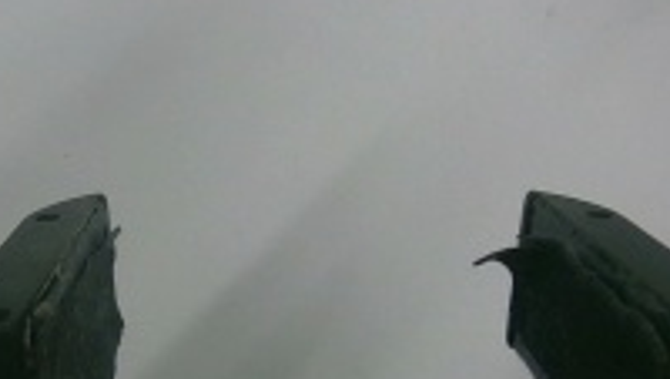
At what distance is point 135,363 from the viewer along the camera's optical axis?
152mm

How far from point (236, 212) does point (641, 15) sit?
4.82 inches

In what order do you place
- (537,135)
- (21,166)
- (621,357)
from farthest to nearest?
(537,135) → (21,166) → (621,357)

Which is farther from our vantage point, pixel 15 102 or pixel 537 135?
pixel 537 135

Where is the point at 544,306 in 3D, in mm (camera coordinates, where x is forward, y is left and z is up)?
(100, -28, -16)

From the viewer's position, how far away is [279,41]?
0.599 ft

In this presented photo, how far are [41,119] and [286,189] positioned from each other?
59 mm

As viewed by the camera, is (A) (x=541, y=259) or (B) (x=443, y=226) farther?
(B) (x=443, y=226)

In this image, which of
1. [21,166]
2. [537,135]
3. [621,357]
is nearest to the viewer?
[621,357]

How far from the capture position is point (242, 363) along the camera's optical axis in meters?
0.157

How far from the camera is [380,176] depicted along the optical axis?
178 mm

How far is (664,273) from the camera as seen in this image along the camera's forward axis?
0.086 meters

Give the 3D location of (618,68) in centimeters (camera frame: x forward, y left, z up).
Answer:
(20.0, -7.3, 3.1)

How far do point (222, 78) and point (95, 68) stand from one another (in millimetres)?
30

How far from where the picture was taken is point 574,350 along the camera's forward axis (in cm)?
9.2

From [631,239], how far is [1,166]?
0.130 metres

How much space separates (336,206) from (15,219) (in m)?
0.073

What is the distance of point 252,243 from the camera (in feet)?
0.544

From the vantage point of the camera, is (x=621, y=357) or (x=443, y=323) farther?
(x=443, y=323)

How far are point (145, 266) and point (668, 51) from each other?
0.484ft

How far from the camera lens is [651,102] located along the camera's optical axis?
0.200 m

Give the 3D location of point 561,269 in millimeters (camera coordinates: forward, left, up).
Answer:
(96, -29, -11)

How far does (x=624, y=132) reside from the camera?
19.5 cm
